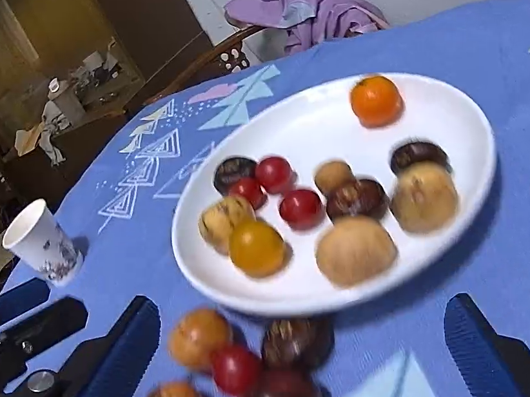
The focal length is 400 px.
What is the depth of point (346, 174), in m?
0.29
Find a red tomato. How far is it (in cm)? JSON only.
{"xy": [235, 365], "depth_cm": 20.7}
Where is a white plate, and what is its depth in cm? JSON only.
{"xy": [313, 126], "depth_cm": 38.8}
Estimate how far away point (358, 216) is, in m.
0.26
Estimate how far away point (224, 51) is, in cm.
116.3
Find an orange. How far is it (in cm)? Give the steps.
Pixel: (378, 106)
Edges: (364, 77), (387, 124)
Span in pixels = sqrt((387 - 364)**2 + (124 - 77)**2) = 52 px
Physical span ~ 4.6 cm
Distance = focal length * physical span / span in pixels = 400 * 4.6 / 52 = 35.4 cm
